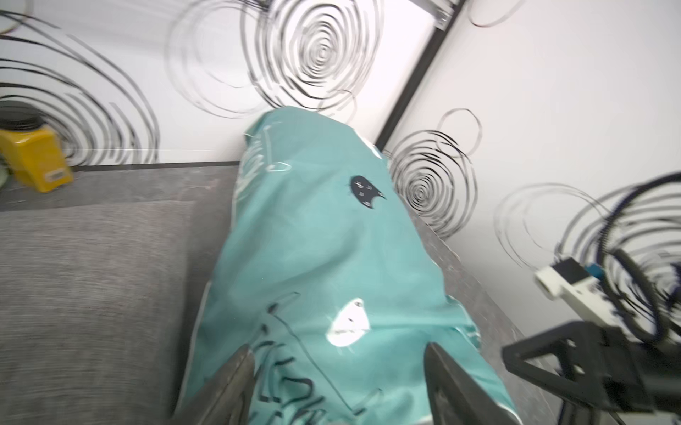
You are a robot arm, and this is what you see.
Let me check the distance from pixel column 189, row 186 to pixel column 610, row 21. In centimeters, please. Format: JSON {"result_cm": 79.8}
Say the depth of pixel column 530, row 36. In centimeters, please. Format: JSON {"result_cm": 50.2}
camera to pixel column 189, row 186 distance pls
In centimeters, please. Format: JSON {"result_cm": 43.2}
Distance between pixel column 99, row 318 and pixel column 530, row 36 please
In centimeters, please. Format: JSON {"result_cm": 78.1}
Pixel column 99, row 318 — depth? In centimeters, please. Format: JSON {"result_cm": 15.7}
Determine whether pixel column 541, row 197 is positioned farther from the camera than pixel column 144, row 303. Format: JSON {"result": true}
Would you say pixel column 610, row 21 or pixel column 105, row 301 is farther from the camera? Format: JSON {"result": "pixel column 610, row 21"}
